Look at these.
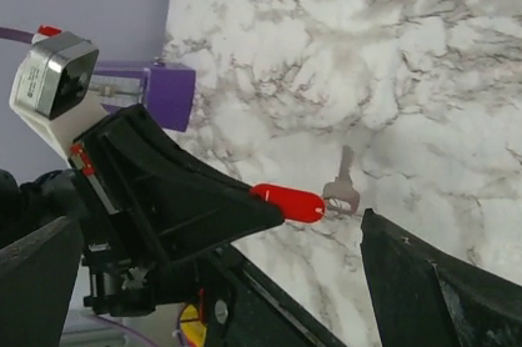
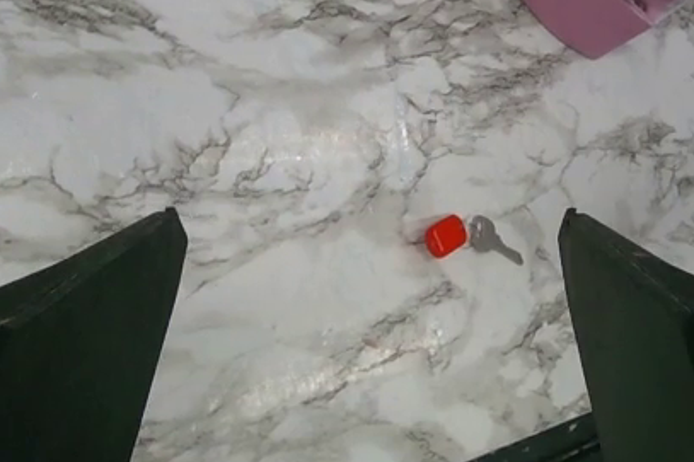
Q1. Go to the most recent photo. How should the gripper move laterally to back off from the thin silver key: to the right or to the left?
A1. left

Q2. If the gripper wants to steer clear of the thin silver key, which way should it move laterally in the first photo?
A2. left

